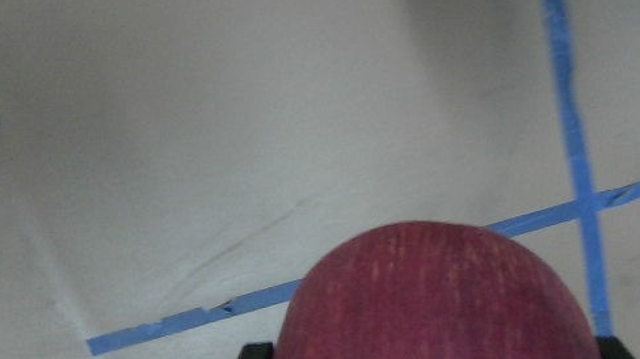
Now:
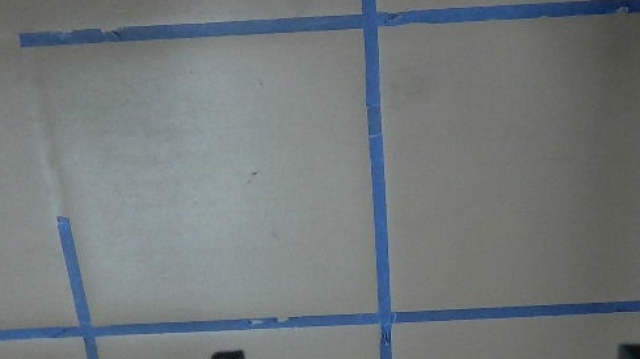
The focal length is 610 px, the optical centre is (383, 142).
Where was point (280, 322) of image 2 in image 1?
out of view
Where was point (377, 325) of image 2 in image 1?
out of view
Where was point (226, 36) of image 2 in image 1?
hidden
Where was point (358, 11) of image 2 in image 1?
[568, 197]
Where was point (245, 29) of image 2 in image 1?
hidden
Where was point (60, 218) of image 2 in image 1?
out of view
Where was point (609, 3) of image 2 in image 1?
out of view
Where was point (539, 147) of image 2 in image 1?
out of view
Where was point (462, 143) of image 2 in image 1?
out of view
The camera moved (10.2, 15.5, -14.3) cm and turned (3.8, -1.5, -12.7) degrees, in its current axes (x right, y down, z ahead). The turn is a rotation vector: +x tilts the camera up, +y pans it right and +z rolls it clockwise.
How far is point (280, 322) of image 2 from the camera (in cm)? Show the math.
In image 1: out of view, so can't triangulate
Estimated depth ≈ 49.6 cm
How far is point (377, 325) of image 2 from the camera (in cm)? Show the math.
In image 1: out of view, so can't triangulate
Estimated depth ≈ 49.6 cm
